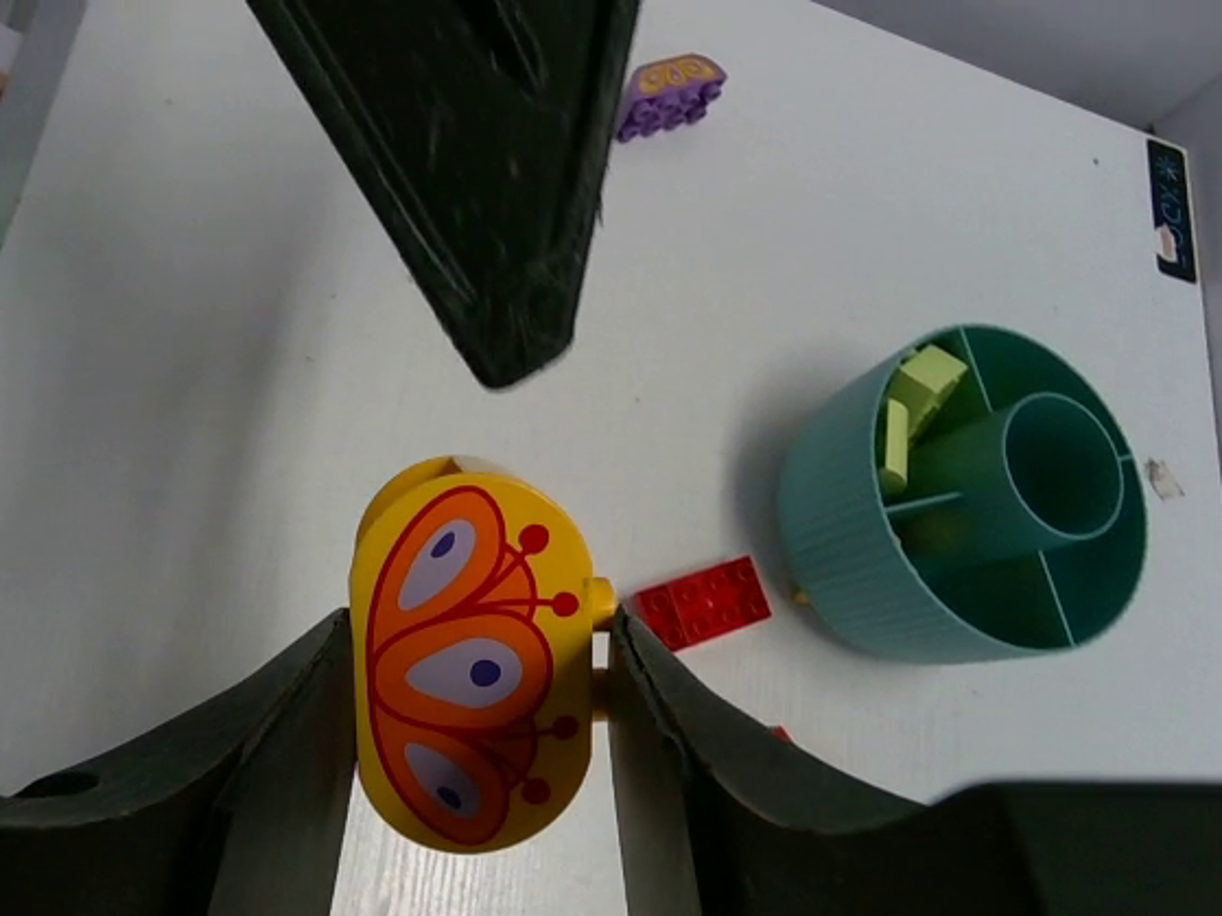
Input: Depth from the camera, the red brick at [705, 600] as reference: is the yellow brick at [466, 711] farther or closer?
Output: Closer.
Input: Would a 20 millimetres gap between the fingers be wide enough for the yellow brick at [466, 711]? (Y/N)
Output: N.
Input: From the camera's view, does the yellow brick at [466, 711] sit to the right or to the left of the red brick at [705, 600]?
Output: Left.
